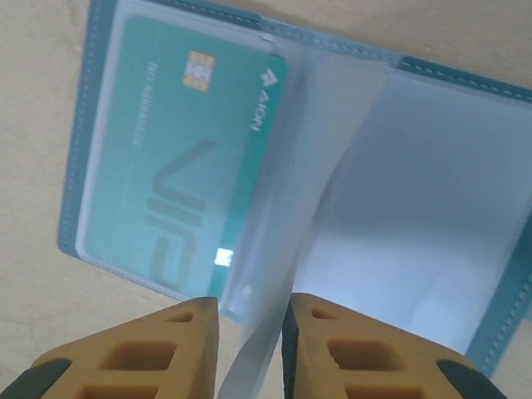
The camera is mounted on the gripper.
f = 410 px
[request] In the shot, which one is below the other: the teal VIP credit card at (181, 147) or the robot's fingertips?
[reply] In the shot, the robot's fingertips are below the teal VIP credit card at (181, 147).
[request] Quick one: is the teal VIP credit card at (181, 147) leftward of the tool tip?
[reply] yes
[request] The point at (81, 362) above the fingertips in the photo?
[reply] No.
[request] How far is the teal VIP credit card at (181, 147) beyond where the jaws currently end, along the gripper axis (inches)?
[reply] Estimated 2.2in.
